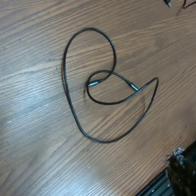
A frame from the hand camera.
> Sideways adjustment for the coil at x=64, y=71 (millimeters)? Answer in JSON. Positive means right.
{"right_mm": -44}
> Measured only along the gripper's pointing direction, how far away from the fingertips is the coil at x=64, y=71 (millimeters)? Answer in JSON.
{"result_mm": 297}
